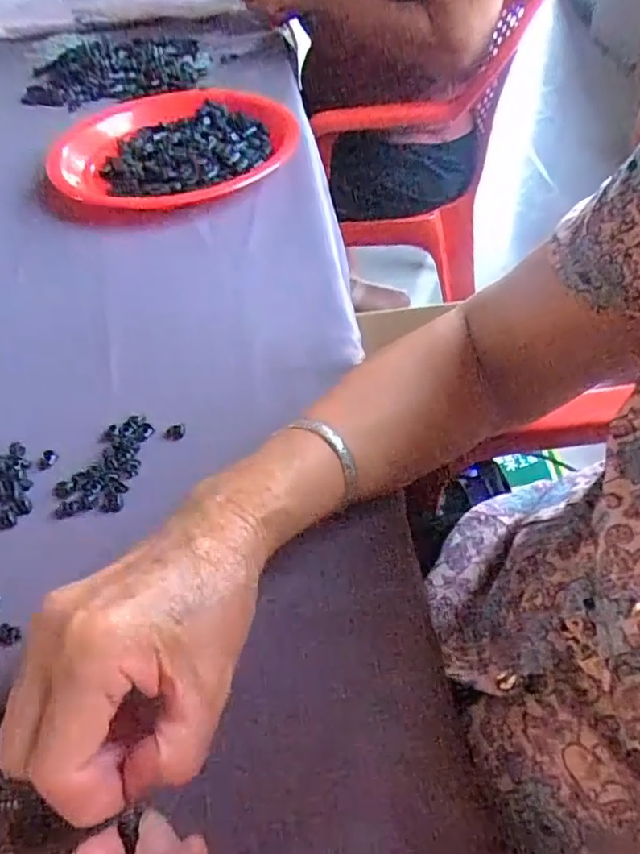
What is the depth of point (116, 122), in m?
0.632
